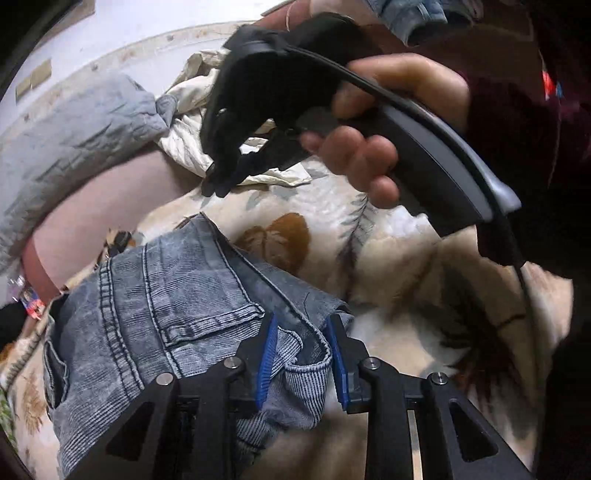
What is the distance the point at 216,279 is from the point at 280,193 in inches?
8.44

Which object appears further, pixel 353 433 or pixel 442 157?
pixel 353 433

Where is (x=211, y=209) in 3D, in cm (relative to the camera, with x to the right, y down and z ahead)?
(-14.1, -8.2, 34.2)

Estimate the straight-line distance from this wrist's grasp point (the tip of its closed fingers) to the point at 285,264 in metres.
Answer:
0.105

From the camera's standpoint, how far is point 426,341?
13.1 cm

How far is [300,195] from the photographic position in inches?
12.83

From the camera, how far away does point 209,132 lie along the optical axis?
120 millimetres

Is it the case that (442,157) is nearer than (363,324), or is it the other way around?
(442,157)

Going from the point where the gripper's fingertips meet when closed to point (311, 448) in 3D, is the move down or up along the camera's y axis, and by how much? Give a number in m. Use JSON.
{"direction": "down", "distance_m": 0.074}

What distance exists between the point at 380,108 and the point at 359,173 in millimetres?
35

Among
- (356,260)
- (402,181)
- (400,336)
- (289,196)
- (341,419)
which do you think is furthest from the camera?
(289,196)

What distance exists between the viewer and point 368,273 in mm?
188

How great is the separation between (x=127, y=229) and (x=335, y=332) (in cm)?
50.0

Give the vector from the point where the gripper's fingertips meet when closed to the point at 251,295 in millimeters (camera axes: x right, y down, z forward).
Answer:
(-32, -11, 18)

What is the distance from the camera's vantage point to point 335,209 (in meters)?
0.285

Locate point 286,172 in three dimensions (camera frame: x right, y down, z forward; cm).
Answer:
(-2.0, -14.4, 35.6)

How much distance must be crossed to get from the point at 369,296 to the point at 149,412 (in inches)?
6.25

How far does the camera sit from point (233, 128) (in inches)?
4.84

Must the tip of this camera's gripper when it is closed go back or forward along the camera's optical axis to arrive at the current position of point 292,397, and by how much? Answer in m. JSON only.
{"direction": "back", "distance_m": 0.027}

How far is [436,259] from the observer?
18.0 cm

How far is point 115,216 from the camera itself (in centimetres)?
36.9

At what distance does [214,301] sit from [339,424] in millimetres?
112

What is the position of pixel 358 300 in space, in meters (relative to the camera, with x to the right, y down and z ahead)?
(0.045, 0.031, 0.167)

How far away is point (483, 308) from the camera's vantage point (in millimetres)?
132

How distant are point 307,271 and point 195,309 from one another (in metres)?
0.112

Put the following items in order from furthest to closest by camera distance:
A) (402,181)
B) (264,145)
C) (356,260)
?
(356,260) → (264,145) → (402,181)

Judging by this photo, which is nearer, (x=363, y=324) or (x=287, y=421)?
(x=287, y=421)
